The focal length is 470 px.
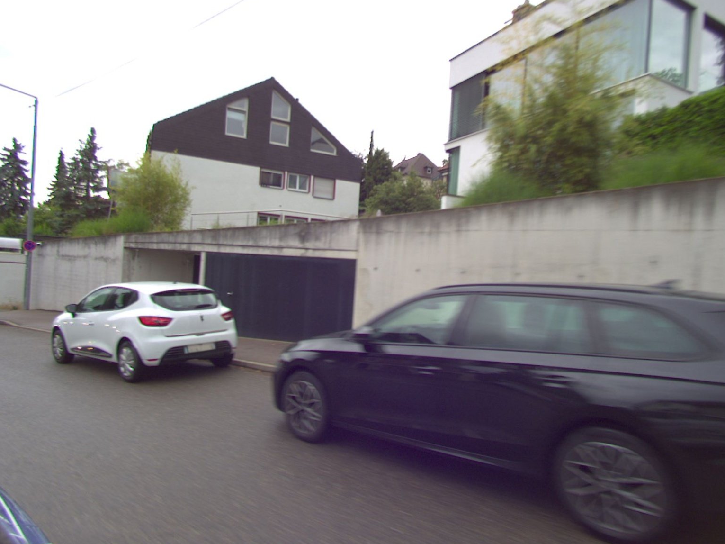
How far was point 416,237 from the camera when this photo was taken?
8.86 metres

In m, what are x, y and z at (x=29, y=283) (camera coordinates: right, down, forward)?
(-13.77, 0.45, 20.04)

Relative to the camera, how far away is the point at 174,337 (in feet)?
23.1

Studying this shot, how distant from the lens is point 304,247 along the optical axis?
35.6 feet

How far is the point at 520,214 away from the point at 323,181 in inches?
903

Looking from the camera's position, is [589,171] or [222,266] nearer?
[589,171]

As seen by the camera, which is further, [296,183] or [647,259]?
[296,183]

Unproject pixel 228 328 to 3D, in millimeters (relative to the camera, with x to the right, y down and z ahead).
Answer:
(-2181, 894, 7828)

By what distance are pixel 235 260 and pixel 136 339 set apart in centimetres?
583

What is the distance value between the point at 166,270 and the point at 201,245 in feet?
13.9

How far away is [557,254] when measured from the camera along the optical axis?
280 inches

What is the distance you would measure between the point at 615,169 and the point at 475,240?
142 inches

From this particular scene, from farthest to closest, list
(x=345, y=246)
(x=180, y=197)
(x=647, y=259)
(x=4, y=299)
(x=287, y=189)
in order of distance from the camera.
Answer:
(x=287, y=189)
(x=4, y=299)
(x=180, y=197)
(x=345, y=246)
(x=647, y=259)

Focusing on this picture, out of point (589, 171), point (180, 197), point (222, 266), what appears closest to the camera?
point (589, 171)

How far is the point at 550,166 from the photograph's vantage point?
29.9ft

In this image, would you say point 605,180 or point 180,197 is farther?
point 180,197

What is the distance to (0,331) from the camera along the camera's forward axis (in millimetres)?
14385

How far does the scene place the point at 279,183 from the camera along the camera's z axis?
2863 cm

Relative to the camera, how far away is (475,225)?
26.4 feet

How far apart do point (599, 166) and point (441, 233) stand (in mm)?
3340

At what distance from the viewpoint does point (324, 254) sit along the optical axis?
10438mm

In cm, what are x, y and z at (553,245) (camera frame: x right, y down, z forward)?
(293, -39, 714)

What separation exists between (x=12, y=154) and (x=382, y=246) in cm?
5373
